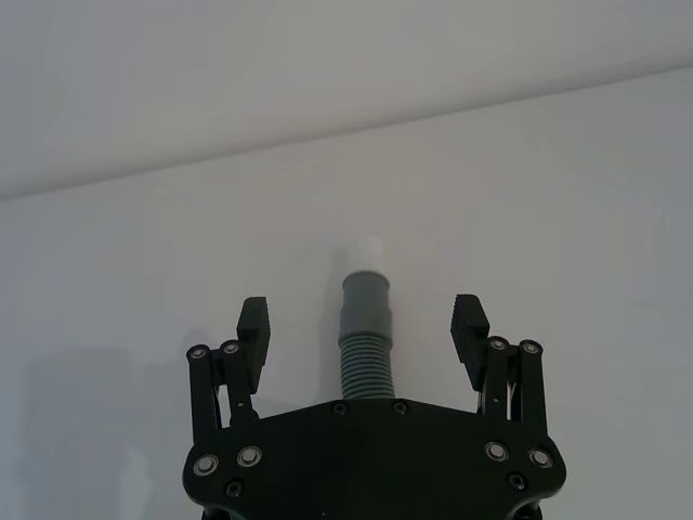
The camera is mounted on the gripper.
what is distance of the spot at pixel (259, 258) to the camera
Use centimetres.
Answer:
29.3 centimetres from the camera.
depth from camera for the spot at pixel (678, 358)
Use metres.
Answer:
Around 0.236 metres.
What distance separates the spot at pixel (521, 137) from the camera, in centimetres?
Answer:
Looks like 34.2 centimetres.
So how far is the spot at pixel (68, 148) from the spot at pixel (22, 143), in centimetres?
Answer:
It comes to 2.9 centimetres.
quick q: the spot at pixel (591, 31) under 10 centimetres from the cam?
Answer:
nope
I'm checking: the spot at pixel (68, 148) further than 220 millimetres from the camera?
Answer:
yep
